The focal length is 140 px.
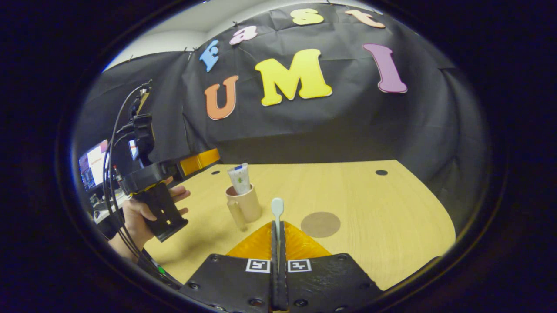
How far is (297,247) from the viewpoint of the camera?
93mm

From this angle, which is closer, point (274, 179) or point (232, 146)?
point (274, 179)

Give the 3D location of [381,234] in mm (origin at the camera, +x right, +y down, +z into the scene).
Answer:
(215, 179, 194)

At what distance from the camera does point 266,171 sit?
67.8 cm

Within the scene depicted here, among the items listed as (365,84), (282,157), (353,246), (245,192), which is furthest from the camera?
(282,157)

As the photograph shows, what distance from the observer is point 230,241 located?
258 mm

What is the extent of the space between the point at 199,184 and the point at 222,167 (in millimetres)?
254

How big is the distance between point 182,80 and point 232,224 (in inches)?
57.77

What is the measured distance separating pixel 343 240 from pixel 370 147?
505mm

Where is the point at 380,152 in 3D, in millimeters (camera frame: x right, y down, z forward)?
(474, -41, 533)

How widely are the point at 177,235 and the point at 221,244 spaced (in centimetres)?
17.1

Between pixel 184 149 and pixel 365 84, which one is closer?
pixel 365 84

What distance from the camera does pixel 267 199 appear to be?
0.437 m

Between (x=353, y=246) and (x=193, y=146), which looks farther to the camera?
(x=193, y=146)

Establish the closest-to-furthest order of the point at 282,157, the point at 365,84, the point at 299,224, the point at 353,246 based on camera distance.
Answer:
the point at 353,246, the point at 299,224, the point at 365,84, the point at 282,157

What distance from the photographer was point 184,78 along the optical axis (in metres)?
0.869

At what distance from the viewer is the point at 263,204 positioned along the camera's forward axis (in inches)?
16.06

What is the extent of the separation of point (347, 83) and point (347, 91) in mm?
42

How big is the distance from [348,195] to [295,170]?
314 mm

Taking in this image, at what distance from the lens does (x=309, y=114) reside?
1.972ft

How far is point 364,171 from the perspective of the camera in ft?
1.642

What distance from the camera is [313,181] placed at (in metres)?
0.504

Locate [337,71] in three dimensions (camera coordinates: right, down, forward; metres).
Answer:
(0.254, -0.455, 0.462)
